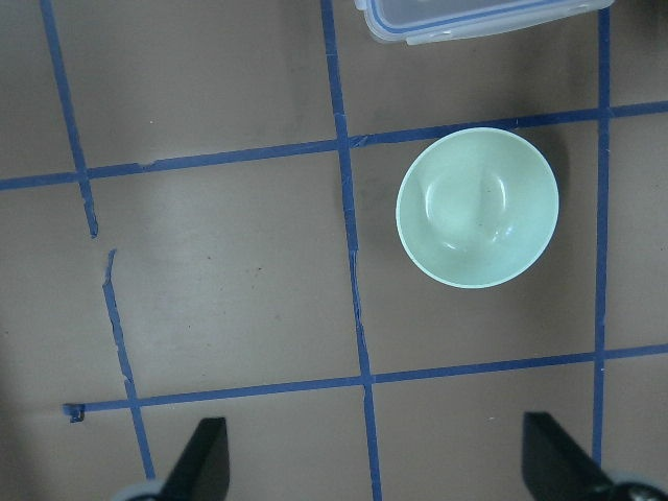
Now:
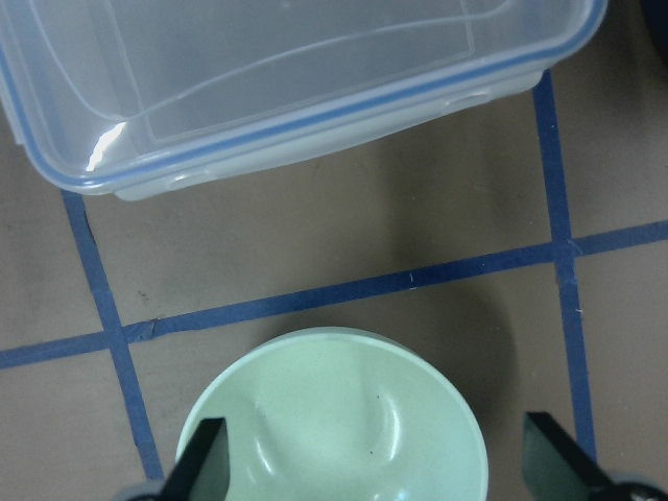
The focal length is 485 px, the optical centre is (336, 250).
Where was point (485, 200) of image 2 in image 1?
[564, 80]
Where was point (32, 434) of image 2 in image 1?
[283, 200]
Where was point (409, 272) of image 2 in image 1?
[516, 119]
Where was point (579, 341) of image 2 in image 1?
[606, 169]
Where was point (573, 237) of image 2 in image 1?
[610, 106]
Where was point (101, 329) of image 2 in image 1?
[335, 137]
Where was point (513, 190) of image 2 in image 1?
[580, 75]
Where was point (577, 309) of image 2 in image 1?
[607, 149]
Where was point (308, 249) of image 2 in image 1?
[461, 100]
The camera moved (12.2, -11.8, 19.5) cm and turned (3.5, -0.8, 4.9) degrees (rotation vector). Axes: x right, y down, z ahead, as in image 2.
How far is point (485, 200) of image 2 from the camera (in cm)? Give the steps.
Same point in image 1: (564, 80)
Lens distortion: small
With the camera's turn undone = (564, 80) rotated by (-3.5, 0.8, -4.9) degrees = (554, 93)
Shift in y = 93 - 200 = -107 px
Pixels from centre = 93 - 250 = -157 px
Depth = (focal length * move down - pixels from centre * move ahead) / shift = (485 * (-11.8) - (-157) * 19.5) / (-107) = (-5723 - (-3061.5)) / (-107) = -2661.5 / (-107) = 24.9 cm
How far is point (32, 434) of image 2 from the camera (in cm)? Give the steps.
Same point in image 1: (283, 200)
Lens distortion: small
With the camera's turn undone = (283, 200) rotated by (-3.5, 0.8, -4.9) degrees = (287, 234)
Shift in x = 287 - 32 = 255 px
Pixels from centre = 287 - 336 = -49 px
Depth = (focal length * move right - pixels from centre * move ahead) / shift = (485 * 12.2 - (-49) * 19.5) / 255 = (5917 - (-955.5)) / 255 = 6872.5 / 255 = 27.0 cm
